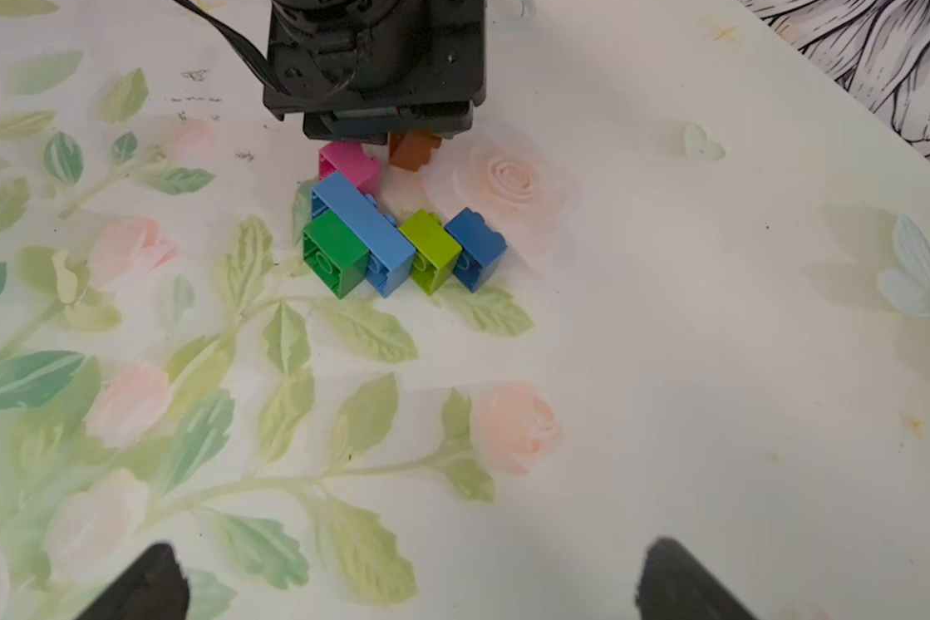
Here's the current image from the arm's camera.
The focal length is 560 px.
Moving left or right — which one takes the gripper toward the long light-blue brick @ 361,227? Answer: Left.
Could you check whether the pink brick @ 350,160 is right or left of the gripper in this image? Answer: Left.
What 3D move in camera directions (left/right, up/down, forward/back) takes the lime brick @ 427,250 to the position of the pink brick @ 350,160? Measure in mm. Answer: Left: 45 mm / up: 49 mm / forward: 22 mm.
